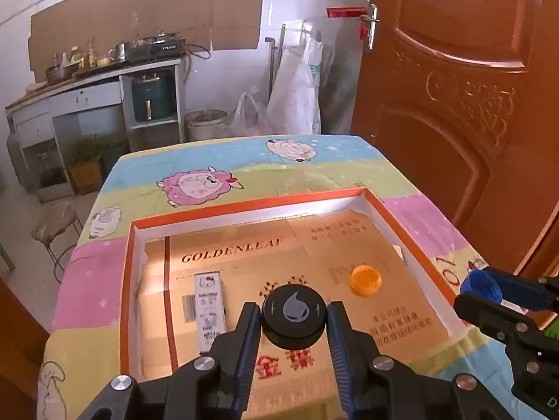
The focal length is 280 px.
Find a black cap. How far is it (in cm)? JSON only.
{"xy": [294, 317], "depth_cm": 11.6}
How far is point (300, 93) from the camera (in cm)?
125.3
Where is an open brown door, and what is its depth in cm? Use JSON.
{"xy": [501, 79], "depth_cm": 40.3}
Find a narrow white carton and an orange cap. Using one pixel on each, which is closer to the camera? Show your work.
Narrow white carton: pixel (207, 312), depth ≈ 22.1 cm
Orange cap: pixel (366, 280), depth ≈ 26.3 cm
Depths: 22.1 < 26.3
Closer to the camera: narrow white carton
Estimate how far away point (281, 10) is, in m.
1.483
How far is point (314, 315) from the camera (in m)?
0.117
